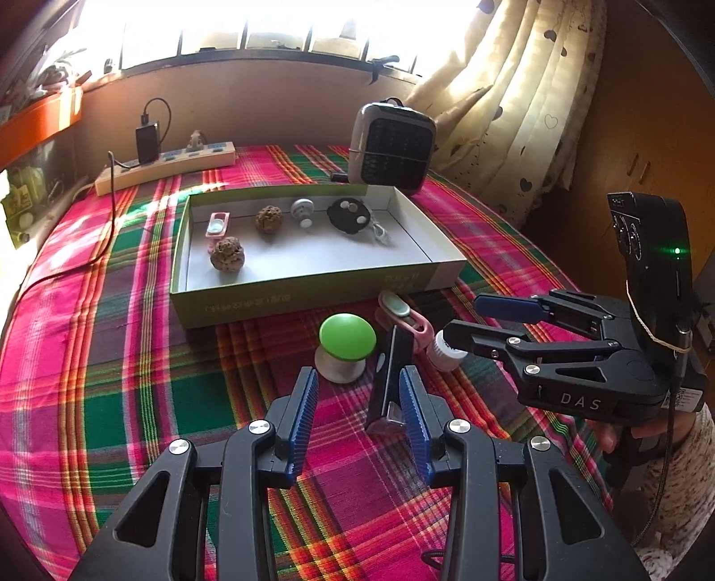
Guess how far the dark upright block @ column 390, row 380 is from the lens.
Somewhere near 15 cm.

Verify: point column 311, row 463 has smaller depth from the camera than point column 270, row 137.
yes

I want to know how far point column 433, row 111 is from the camera.
That's 54 cm.

